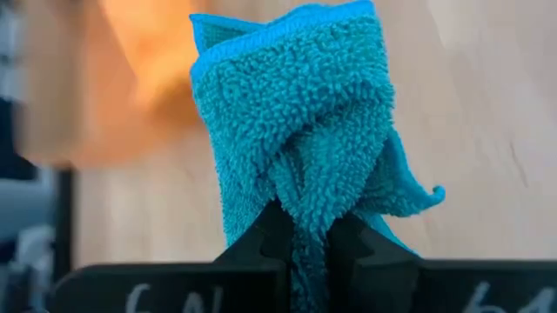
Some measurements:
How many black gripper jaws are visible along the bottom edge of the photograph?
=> There are two black gripper jaws visible.
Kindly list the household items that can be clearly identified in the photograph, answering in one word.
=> Towel
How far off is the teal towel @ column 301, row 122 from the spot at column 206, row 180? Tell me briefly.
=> Close to 18.4 centimeters.
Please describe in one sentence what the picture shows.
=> A crumpled teal towel is held between two black gripper jaws above a pale, wood-like surface, with a blurred orange object in the background.
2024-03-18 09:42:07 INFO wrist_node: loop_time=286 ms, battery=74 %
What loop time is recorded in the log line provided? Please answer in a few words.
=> 286 ms
